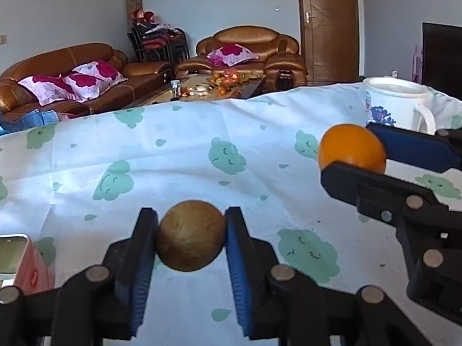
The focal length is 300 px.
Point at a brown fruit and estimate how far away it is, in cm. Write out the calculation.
Position in the image: (192, 233)
Edge pixels: (190, 200), (190, 271)
Size in pixels = 271 - 200 = 71 px
True size ≈ 2.6 cm
Distance from the camera = focal length × true size / size in pixels = 300 × 2.6 / 71 = 11.0 cm
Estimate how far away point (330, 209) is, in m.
0.26
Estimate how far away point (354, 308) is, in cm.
6.2
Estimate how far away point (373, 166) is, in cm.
12.2
